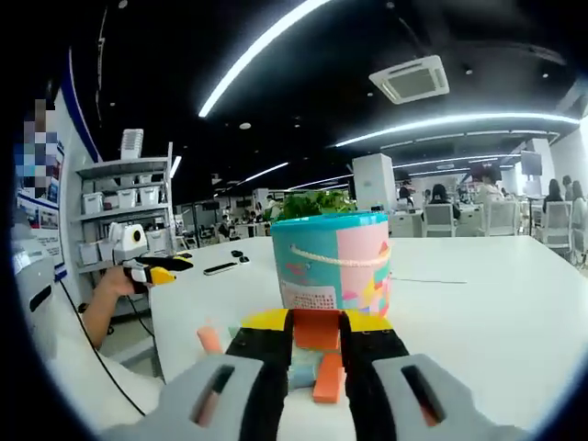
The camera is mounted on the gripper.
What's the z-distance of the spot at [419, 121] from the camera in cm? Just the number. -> 303.5
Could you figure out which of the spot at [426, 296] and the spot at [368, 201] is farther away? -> spot at [368, 201]
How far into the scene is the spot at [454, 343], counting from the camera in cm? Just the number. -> 19.1
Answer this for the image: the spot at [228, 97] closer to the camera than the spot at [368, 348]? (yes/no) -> No
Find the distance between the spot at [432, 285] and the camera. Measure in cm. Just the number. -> 40.8
